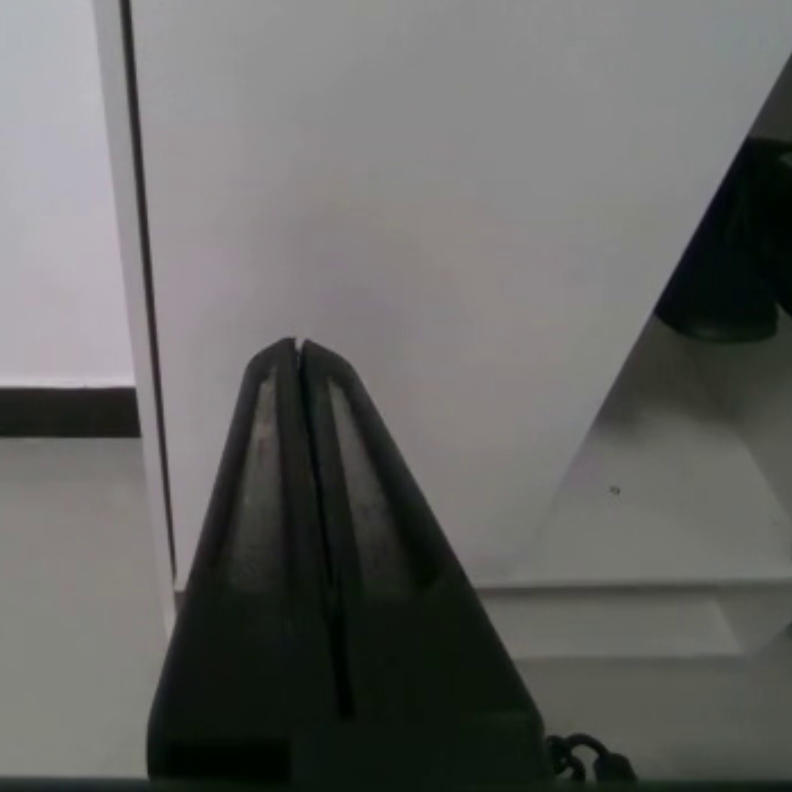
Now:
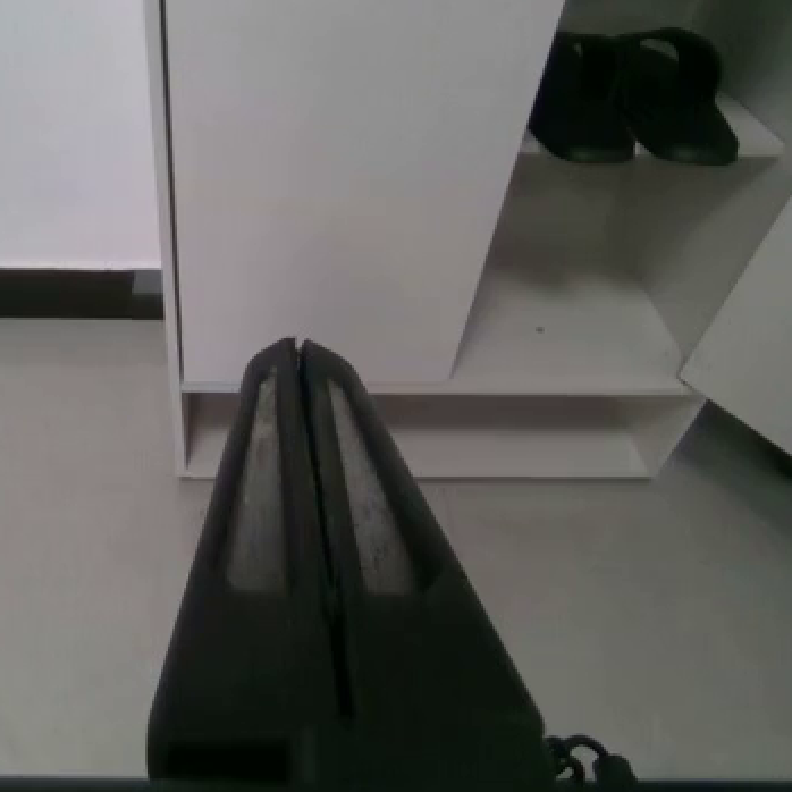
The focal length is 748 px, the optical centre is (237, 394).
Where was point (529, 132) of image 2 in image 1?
hidden
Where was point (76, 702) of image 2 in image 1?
out of view
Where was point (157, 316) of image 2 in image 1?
[144, 438]
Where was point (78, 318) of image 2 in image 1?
[50, 440]
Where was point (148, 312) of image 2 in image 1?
[133, 433]
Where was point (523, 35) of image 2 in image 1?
[655, 210]
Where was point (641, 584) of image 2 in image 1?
out of view
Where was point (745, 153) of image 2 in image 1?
out of view
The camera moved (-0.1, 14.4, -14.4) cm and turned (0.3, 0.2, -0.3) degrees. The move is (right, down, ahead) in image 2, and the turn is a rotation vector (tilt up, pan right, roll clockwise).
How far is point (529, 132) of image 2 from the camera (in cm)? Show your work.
Same point in image 1: hidden, so can't triangulate
Depth: about 58.9 cm
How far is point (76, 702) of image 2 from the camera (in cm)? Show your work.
Same point in image 1: out of view, so can't triangulate
Depth: about 61.9 cm
